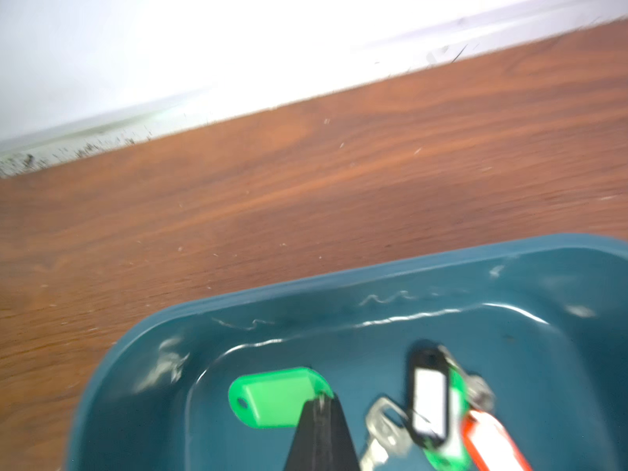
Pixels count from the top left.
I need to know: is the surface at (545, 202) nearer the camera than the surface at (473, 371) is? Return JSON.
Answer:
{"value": false}
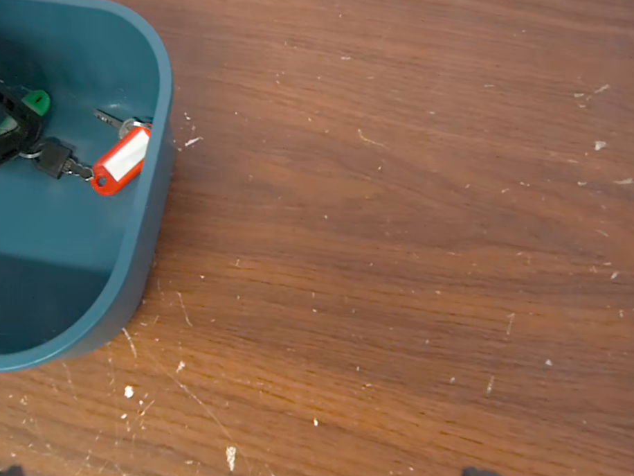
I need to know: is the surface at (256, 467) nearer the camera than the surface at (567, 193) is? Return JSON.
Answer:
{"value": true}
